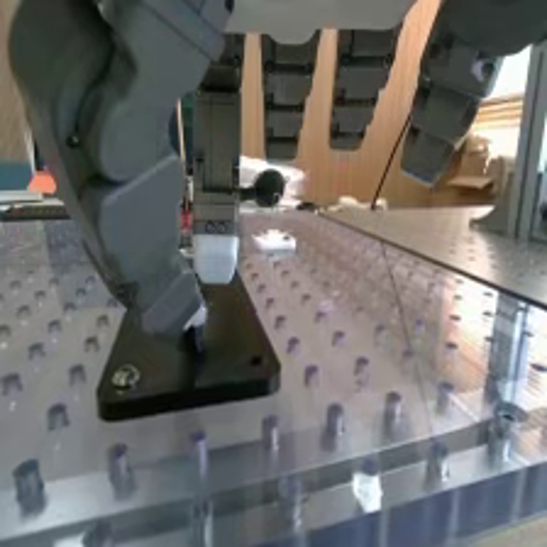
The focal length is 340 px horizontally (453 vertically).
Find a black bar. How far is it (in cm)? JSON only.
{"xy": [233, 382], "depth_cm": 12.5}
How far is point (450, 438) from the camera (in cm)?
11.2
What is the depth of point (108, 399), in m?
0.116
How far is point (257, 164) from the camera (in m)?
1.268
